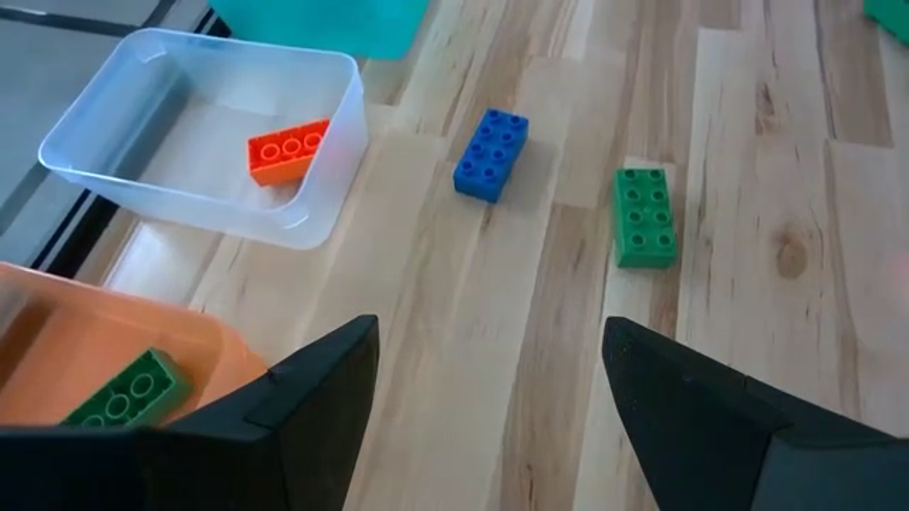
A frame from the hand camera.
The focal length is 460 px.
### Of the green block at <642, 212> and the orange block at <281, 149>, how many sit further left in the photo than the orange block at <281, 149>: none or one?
none

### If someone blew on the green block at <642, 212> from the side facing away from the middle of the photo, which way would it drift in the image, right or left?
left

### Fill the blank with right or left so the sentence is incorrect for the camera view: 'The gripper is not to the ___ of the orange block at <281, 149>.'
right

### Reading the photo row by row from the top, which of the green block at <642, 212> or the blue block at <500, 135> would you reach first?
the blue block

